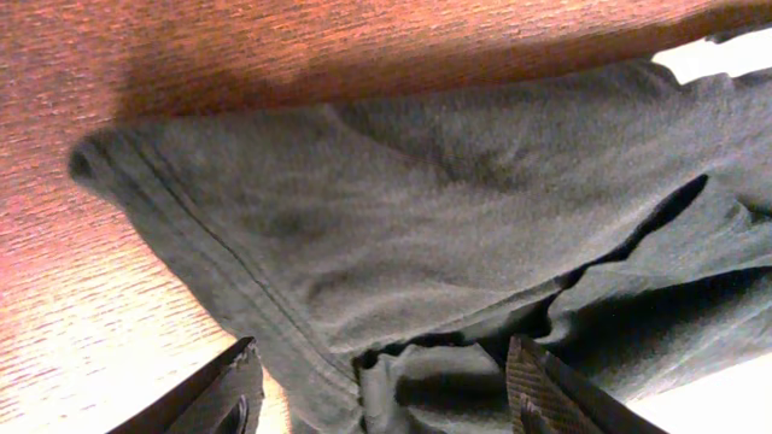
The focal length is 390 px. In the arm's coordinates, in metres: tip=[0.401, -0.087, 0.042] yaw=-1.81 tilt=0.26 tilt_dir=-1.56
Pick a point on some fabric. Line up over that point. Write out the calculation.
Fabric: at (384, 230)
Where the gripper would land: (352, 262)
Offset right in the image ≈ 0.012 m
Offset up in the image ≈ 0.011 m
Image right, in the arm's axes = (cos(yaw), sin(yaw)) = (cos(-1.81), sin(-1.81)) = (-0.237, -0.972)
Image up, in the arm's axes = (-sin(yaw), cos(yaw)) = (0.972, -0.237)
Move = offset right × image right + offset up × image up = 0.012 × (-0.237, -0.972) + 0.011 × (0.972, -0.237) = (0.008, -0.014) m
Goal = tip + move = (0.401, -0.087) + (0.008, -0.014) = (0.409, -0.101) m
Length of the move = √(0.008² + (-0.014)²) = 0.016 m
Lined up before moving (within 0.02 m)? 0.016 < 0.02, so yes
